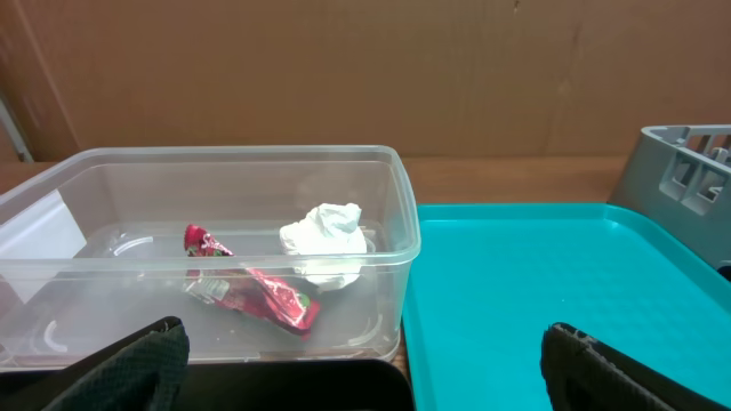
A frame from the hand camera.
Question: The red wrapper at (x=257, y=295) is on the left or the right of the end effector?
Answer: That's left.

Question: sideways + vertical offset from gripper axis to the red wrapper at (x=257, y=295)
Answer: It's 0.070 metres left and 0.085 metres down in the gripper's frame.

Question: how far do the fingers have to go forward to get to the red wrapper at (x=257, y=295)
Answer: Around 0.119 metres to go.

